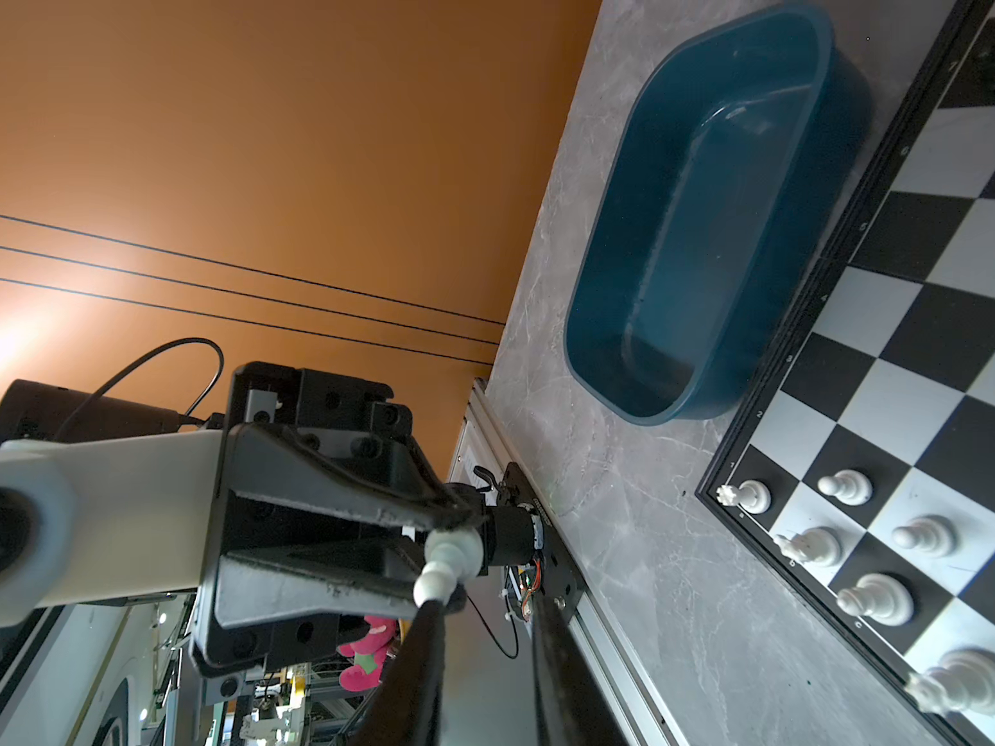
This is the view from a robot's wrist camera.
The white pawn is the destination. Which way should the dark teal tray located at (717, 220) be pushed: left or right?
left

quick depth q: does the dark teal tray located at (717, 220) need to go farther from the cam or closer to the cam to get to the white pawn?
closer

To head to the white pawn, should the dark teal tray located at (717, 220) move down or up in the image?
down

